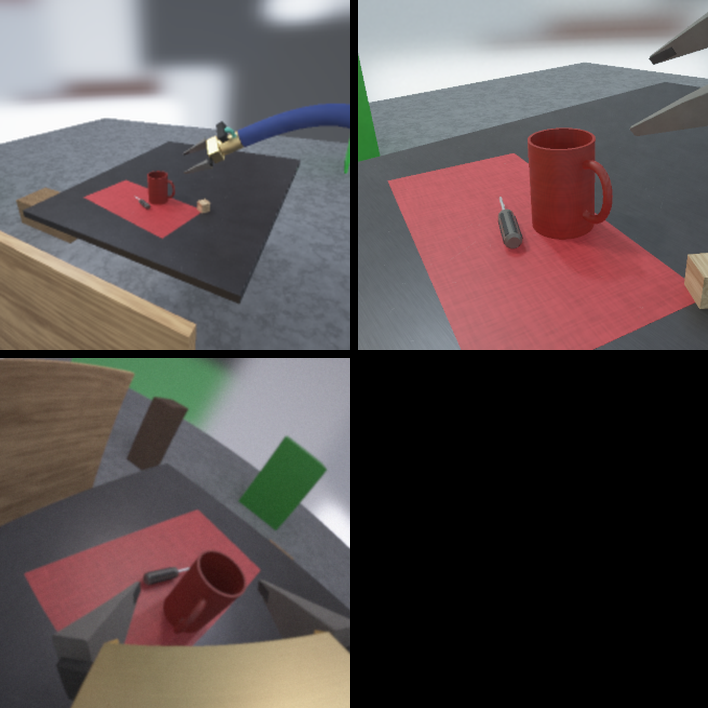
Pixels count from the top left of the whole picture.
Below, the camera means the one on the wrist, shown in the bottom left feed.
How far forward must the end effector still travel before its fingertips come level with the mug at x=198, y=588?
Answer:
11.4 centimeters
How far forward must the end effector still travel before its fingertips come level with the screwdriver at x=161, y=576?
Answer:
19.9 centimeters
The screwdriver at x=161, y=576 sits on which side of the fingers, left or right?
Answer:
left
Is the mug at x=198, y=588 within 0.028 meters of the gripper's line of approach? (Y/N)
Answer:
N
